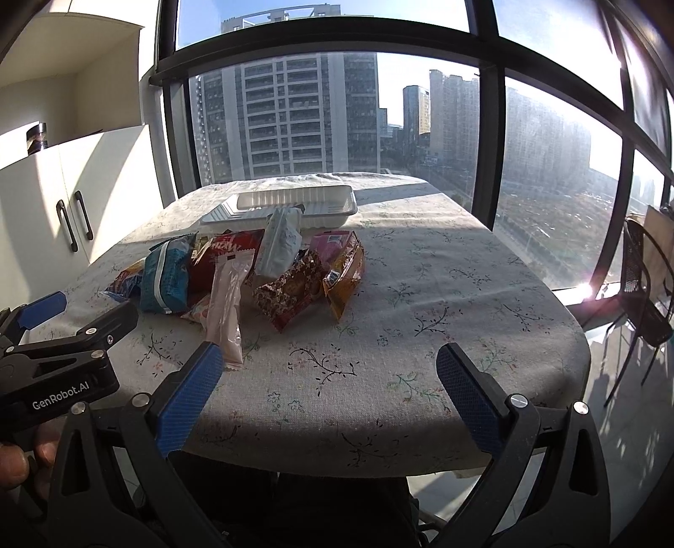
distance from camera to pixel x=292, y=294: 23.0cm
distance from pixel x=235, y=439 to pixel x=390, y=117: 92.7cm
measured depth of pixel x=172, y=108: 65.4cm
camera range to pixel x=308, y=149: 83.5cm
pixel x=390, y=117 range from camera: 75.9cm
